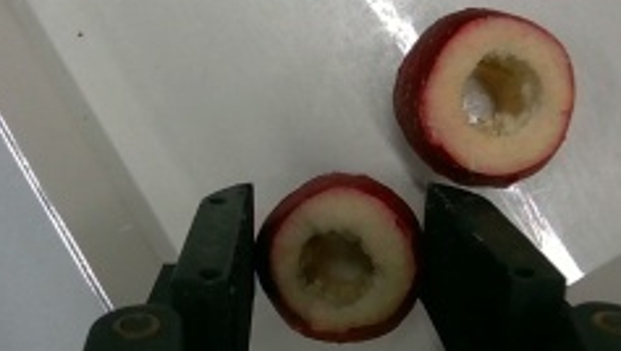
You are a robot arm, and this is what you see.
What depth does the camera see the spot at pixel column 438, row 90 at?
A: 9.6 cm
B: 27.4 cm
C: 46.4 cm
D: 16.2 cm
A
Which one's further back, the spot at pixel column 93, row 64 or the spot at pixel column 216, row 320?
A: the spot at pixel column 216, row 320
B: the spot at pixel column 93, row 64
B
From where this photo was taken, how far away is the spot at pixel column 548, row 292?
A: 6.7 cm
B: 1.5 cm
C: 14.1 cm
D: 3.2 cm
A
